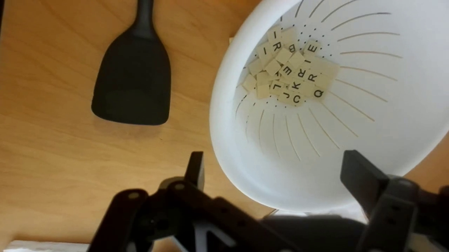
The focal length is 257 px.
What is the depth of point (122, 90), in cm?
32.3
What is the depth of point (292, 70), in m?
0.369
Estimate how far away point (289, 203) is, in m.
0.307
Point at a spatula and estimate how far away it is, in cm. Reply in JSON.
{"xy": [135, 83], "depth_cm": 32.5}
